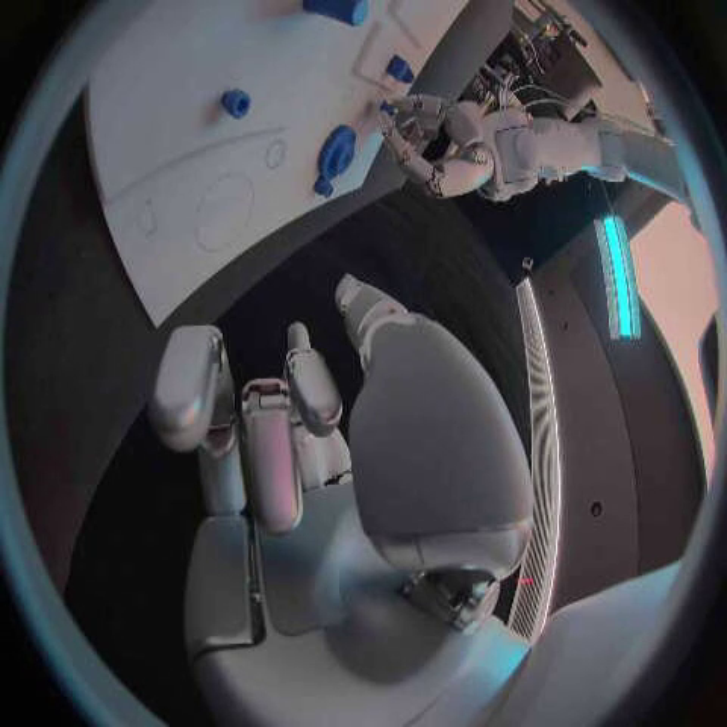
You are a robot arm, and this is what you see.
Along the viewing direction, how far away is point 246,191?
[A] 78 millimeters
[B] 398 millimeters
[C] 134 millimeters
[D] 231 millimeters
[C] 134 millimeters
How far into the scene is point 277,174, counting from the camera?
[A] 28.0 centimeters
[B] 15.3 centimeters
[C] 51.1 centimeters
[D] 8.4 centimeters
[B] 15.3 centimeters
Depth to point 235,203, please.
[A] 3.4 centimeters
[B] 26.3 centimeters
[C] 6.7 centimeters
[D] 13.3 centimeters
[D] 13.3 centimeters
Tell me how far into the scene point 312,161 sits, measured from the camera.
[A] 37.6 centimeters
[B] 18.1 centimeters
[B] 18.1 centimeters
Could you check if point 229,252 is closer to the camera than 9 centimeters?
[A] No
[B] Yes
[A] No
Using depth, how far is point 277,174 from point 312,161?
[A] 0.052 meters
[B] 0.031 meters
[A] 0.052 meters
